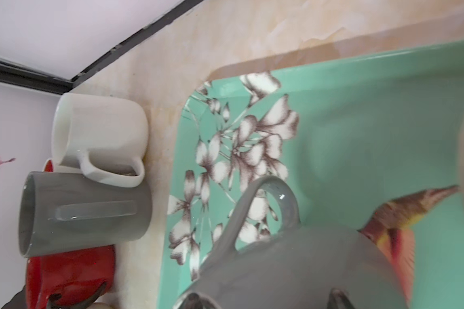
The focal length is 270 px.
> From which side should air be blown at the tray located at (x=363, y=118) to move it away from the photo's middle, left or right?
left
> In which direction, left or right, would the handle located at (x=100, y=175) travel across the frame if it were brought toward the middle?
right
